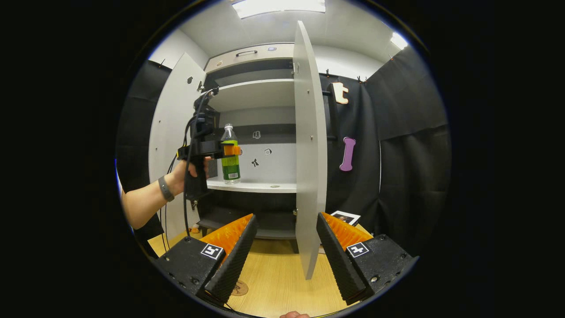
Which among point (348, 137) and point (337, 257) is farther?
point (348, 137)

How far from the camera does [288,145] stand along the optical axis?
2.345ft

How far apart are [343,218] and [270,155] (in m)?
0.52

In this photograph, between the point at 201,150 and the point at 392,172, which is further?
the point at 392,172

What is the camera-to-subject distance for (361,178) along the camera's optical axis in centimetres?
89.2

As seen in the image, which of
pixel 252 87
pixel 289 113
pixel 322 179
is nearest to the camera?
pixel 322 179

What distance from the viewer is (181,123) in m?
0.41

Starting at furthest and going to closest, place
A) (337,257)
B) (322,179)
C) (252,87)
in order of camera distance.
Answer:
(252,87)
(322,179)
(337,257)

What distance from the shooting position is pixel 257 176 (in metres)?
0.75

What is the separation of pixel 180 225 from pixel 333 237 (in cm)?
64.2

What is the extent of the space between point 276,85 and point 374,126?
2.909 ft

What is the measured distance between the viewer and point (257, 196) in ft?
2.51

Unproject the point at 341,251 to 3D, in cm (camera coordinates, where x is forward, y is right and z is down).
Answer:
(7.0, 4.3, 6.8)

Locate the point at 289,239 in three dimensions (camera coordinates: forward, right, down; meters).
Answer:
(0.499, 0.030, 0.341)

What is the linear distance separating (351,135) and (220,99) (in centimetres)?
90.0

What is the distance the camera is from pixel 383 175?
0.84 meters

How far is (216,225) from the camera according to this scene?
1.712 feet

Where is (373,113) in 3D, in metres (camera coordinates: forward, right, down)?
(0.830, 0.785, -0.552)

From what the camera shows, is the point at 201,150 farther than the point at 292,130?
No

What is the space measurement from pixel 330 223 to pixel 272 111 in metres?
0.74

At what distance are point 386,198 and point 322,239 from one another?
3.517 feet

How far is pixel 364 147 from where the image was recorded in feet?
2.86

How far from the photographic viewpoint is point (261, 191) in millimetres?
446
